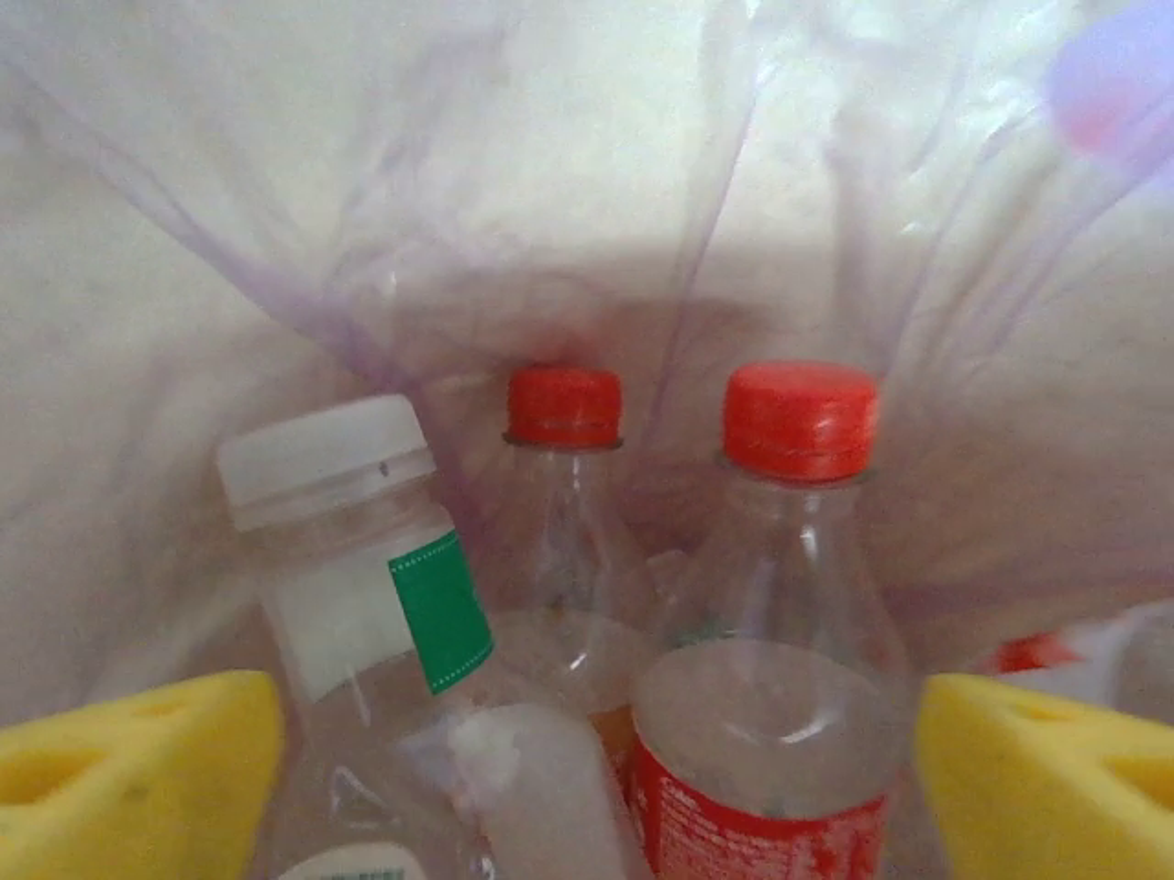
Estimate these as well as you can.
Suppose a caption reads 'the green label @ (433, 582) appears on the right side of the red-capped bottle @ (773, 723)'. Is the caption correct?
no

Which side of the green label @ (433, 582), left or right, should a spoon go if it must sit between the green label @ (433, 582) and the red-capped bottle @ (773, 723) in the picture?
right

